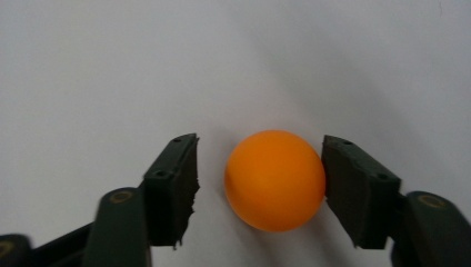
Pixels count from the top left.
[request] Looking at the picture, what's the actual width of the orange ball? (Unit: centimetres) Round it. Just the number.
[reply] 3
